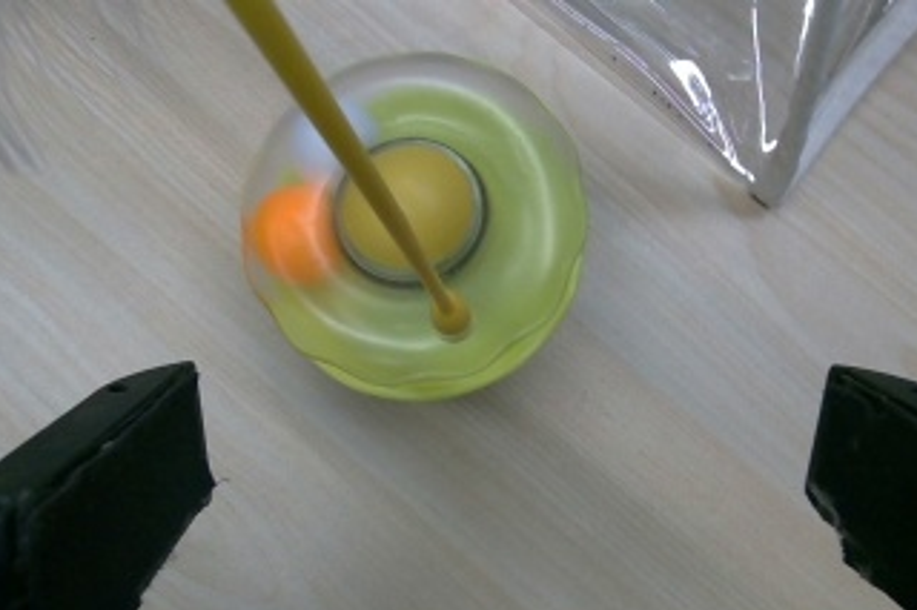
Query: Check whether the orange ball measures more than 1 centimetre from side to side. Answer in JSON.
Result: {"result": true}
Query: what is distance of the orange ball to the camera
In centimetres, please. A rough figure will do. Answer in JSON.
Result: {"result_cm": 15}
